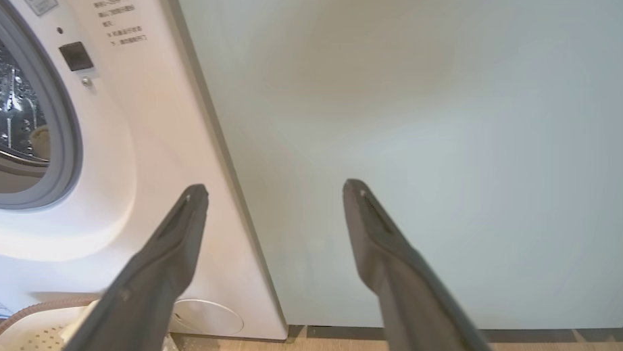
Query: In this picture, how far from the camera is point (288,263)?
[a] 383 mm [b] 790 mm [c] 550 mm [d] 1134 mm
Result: [a]
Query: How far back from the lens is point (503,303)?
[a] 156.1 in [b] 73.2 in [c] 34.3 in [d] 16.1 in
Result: [d]
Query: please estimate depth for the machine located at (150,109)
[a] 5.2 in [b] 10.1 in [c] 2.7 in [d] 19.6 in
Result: [b]
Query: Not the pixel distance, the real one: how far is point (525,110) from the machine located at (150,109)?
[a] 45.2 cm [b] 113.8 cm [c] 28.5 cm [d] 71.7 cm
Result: [c]
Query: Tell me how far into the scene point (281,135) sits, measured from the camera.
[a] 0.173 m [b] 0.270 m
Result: [b]
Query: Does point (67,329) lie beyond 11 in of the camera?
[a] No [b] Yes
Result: [b]
